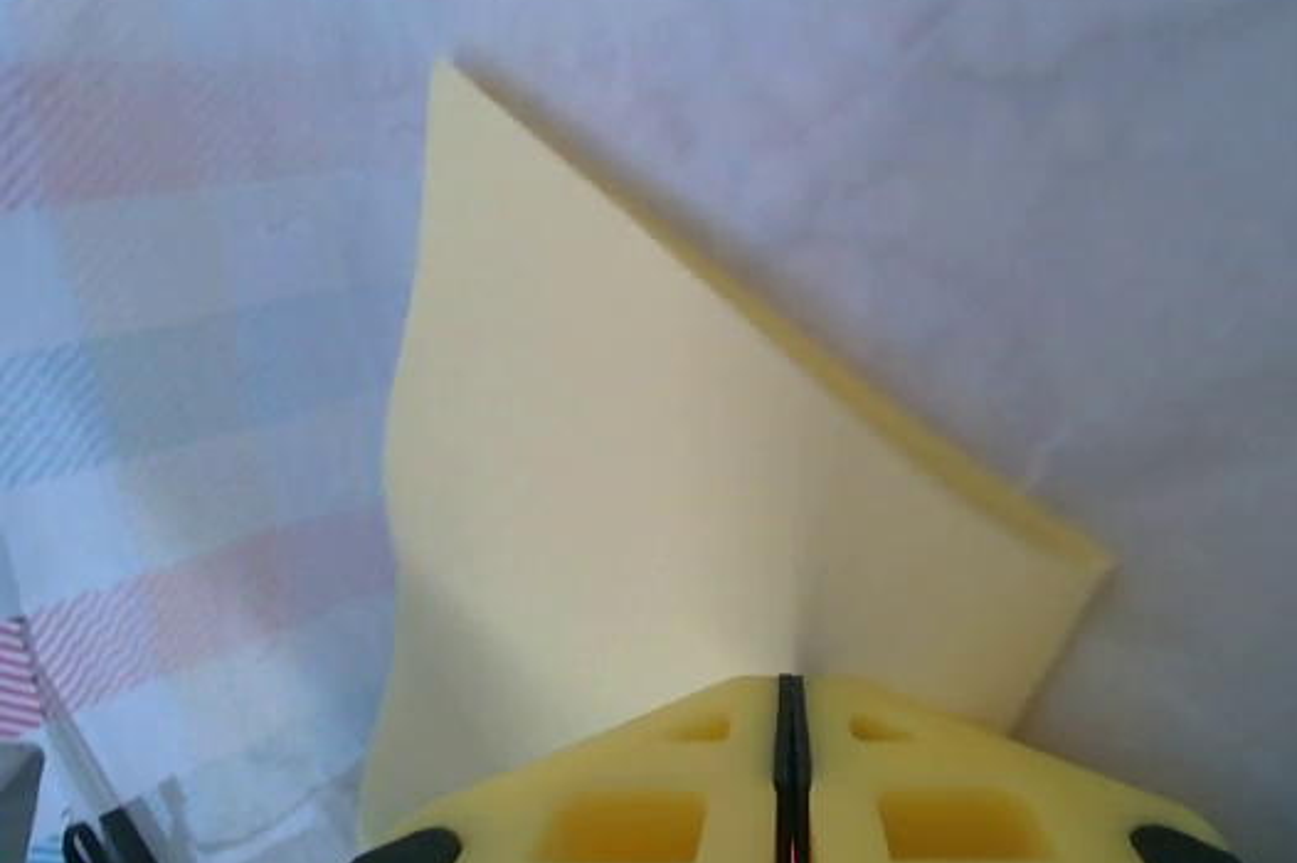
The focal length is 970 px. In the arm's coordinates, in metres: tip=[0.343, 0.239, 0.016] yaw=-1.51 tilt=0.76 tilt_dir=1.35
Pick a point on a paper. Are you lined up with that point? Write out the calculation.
Paper: pixel (654, 499)
Going straight down, the gripper lands at: (827, 702)
Gap right in the image ≈ -0.021 m
Gap up in the image ≈ 0.017 m
Image right, in the arm's axes = (cos(yaw), sin(yaw)) = (cos(-1.51), sin(-1.51)) = (0.061, -0.998)
Image up, in the arm's axes = (-sin(yaw), cos(yaw)) = (0.998, 0.061)
Move = gap right × image right + gap up × image up = -0.021 × (0.061, -0.998) + 0.017 × (0.998, 0.061) = (0.016, 0.022) m
New position = tip + move = (0.343, 0.239) + (0.016, 0.022) = (0.359, 0.261) m
Distance to move = √(0.016² + 0.022²) = 0.027 m
Lined up (within 0.02 m)? 0.027 ≥ 0.02, so no
